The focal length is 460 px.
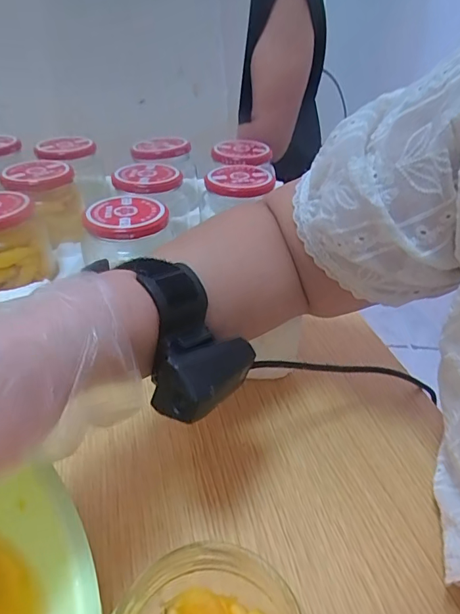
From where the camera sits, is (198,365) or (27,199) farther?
(27,199)

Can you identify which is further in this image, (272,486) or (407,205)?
(272,486)

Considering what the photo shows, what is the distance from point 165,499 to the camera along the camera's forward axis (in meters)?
0.32

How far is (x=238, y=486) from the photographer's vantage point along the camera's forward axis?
32.6 centimetres

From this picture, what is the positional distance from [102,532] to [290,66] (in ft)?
2.66

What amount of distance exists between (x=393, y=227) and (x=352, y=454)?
186mm

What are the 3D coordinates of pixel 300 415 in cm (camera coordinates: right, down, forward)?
(5.9, 9.1, 38.4)

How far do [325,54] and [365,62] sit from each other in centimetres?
12.8

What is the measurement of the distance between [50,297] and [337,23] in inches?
35.26

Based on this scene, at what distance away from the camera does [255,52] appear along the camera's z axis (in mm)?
763

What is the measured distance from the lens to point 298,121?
891mm

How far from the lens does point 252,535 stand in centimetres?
29.6

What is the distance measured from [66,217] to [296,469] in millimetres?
340

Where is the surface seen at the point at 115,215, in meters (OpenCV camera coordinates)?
(-0.096, -0.076, 0.381)

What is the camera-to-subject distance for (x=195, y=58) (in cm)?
67.2

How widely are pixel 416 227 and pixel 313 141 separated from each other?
734 mm

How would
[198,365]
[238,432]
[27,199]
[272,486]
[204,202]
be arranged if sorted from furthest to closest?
[204,202]
[27,199]
[238,432]
[272,486]
[198,365]

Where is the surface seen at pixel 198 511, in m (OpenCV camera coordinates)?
(-0.022, 0.138, 0.309)

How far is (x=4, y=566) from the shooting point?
24.0 cm

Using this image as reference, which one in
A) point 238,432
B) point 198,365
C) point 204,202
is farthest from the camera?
point 204,202

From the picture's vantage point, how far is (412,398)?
1.353 feet

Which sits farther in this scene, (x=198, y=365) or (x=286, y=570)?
(x=286, y=570)

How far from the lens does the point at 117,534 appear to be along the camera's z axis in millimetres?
293
